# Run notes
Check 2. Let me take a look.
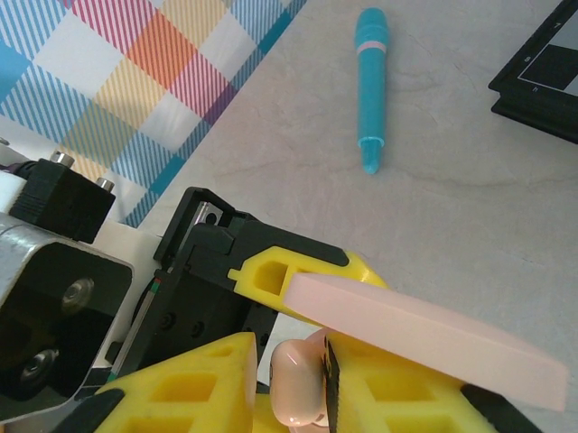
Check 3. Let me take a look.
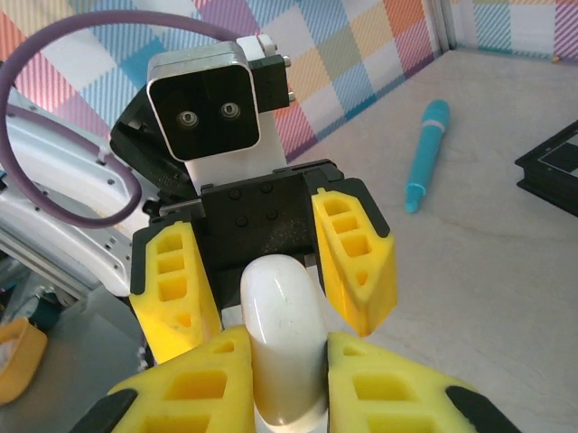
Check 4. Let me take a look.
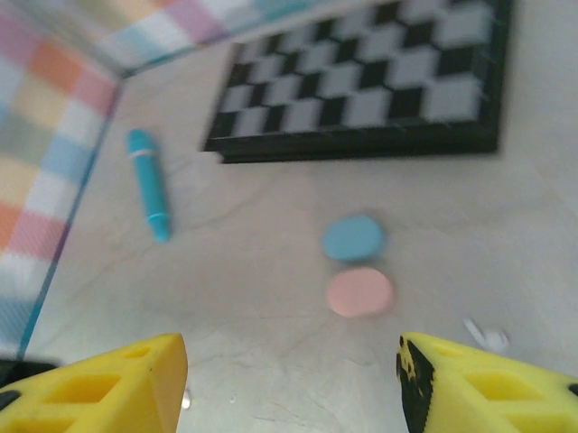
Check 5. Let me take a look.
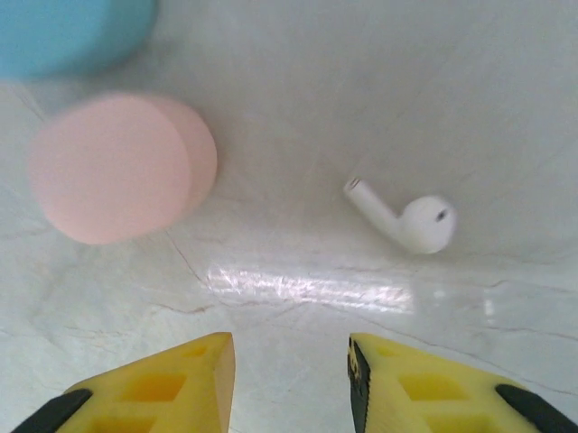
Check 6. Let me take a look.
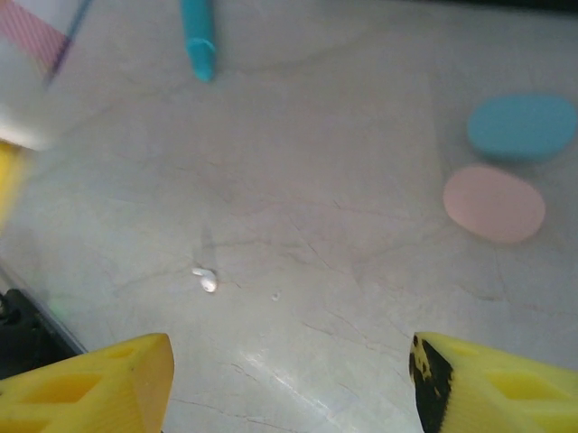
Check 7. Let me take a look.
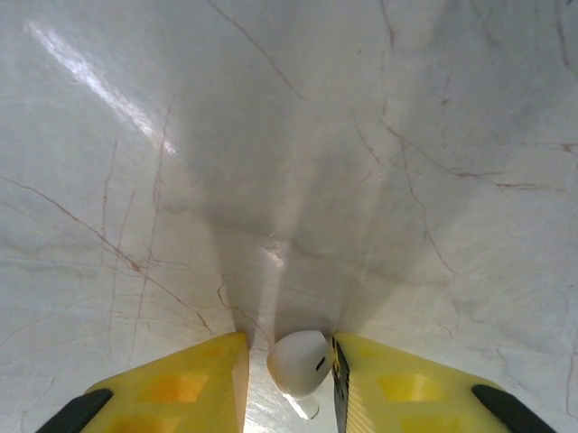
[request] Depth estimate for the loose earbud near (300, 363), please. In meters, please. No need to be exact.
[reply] 0.09 meters
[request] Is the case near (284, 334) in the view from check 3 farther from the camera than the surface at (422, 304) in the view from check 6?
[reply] No
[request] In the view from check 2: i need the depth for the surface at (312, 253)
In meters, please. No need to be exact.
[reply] 0.12 meters
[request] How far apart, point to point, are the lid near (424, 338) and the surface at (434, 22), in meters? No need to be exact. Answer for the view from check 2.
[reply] 0.51 meters
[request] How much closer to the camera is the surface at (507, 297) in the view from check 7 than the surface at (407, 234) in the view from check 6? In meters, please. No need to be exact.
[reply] 0.18 meters
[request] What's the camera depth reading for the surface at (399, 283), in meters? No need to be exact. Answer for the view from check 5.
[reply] 0.12 meters
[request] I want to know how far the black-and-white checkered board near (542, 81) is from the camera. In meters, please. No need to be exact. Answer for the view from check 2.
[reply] 0.32 meters
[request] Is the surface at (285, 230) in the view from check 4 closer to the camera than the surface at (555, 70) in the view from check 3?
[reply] Yes
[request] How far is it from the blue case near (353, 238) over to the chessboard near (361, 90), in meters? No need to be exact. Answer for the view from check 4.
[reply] 0.16 meters
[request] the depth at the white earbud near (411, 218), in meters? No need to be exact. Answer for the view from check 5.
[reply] 0.11 meters
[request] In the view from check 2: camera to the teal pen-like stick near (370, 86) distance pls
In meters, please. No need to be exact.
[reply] 0.44 meters
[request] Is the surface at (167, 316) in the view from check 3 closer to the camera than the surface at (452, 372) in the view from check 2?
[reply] No
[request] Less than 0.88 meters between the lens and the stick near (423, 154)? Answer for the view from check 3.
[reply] Yes
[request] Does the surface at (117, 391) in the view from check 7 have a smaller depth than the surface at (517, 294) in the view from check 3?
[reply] Yes
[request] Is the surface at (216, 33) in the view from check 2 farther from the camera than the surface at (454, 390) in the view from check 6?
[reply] Yes
